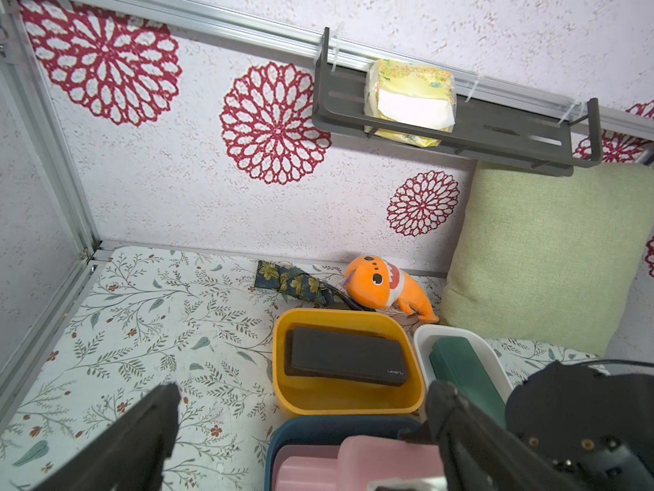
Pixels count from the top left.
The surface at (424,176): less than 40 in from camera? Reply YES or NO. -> YES
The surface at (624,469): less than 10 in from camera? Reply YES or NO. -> YES
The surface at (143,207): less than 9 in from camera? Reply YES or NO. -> NO
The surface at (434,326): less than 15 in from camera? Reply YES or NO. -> NO
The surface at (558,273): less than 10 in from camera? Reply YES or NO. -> NO
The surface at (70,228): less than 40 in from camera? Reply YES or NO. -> YES
